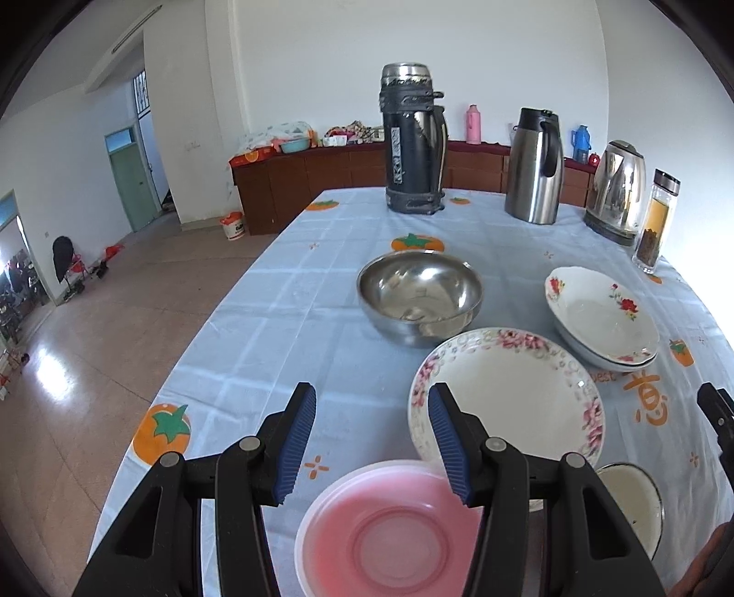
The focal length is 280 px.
<question>Which side of the image would the pink-flowered plate at (531, 394) move toward on its way to the steel bowl at (419, 297), the left or the right?</question>
<answer>Left</answer>
<question>Direction check: does moving the kettle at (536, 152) to the wooden sideboard at (276, 187) mean going left or right in the image?</question>
<answer>Left</answer>
<question>Does sliding the wooden sideboard at (276, 187) across to the steel bowl at (419, 297) bring it closer to the camera or take it farther from the camera?</question>
<answer>Closer</answer>
<question>Which way does the wooden sideboard at (276, 187) need to move relative to the camera to reach the pink-flowered plate at (531, 394), farther or closer?</question>
<answer>Closer</answer>
<question>Estimate the width of the steel bowl at (419, 297): is it above 29 cm? True or false?</question>
<answer>False</answer>
<question>To reach the steel bowl at (419, 297), which vertical direction in the picture must the pink-flowered plate at (531, 394) travel?</question>
<answer>Up</answer>
<question>Answer farther or closer: relative to the camera, which way must the kettle move to reach the wooden sideboard at (276, 187)?</question>
<answer>Farther</answer>
